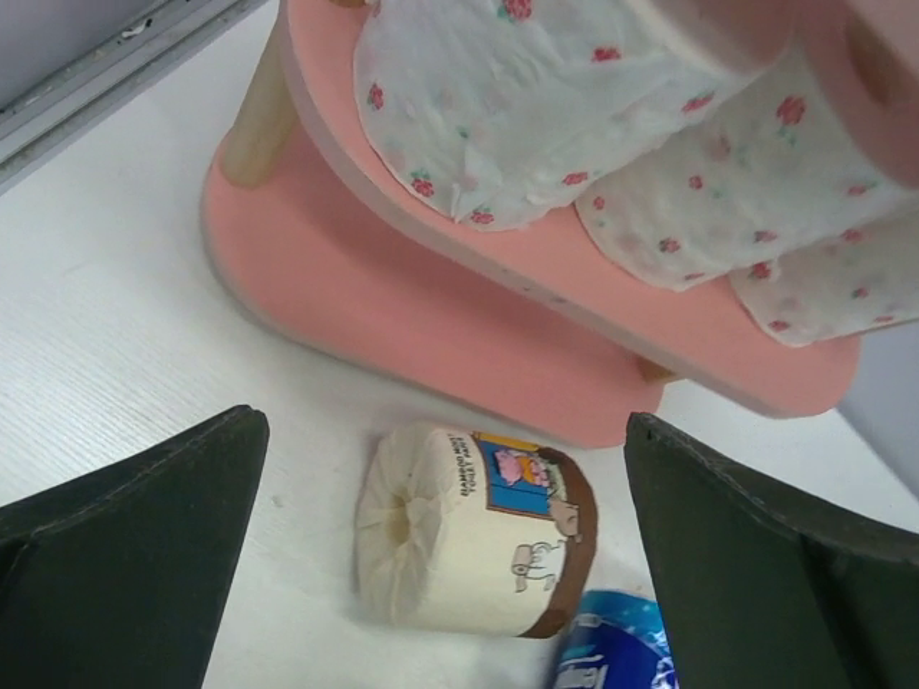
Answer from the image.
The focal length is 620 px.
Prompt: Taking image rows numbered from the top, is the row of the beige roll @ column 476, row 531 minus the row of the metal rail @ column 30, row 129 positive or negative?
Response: Positive.

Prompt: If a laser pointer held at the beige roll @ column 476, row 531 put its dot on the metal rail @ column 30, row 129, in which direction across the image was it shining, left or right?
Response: Left.

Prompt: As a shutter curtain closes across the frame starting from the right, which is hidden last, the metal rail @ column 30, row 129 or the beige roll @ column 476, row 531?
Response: The metal rail.

